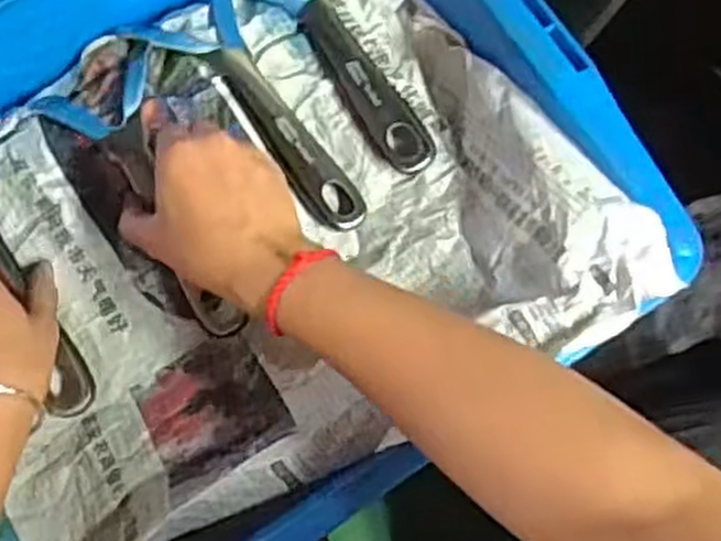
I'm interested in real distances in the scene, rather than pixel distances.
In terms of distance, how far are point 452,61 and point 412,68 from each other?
3.0cm

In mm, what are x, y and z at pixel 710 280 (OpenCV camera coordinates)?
(342, 8, 902)

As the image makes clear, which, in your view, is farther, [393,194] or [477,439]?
[393,194]

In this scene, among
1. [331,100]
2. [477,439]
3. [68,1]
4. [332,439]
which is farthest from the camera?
[331,100]

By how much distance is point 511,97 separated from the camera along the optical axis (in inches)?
20.50

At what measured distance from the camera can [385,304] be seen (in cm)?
40.6

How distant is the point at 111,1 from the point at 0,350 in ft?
0.76

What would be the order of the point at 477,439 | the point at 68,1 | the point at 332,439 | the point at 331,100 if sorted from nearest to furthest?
the point at 477,439 < the point at 332,439 < the point at 68,1 < the point at 331,100

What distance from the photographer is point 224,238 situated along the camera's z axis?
432mm

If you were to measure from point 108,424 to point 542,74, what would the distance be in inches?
12.69

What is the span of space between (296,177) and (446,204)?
93 millimetres

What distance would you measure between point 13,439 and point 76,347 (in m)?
0.10

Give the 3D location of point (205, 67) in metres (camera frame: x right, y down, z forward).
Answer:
(-0.099, -0.129, 0.545)

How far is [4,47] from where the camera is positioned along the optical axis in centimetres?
51.2

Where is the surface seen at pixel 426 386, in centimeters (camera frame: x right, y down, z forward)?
(2.8, 4.9, 38.9)

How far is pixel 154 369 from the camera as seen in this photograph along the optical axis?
526 mm

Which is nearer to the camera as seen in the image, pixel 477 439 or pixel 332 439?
pixel 477 439

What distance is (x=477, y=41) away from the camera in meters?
0.54

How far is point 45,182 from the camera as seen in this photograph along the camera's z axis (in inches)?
20.60

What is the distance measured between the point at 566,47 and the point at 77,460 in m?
0.37

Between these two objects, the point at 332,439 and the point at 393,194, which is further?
the point at 393,194

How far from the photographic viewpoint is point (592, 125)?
1.642 feet

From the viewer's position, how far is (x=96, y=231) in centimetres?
52.5
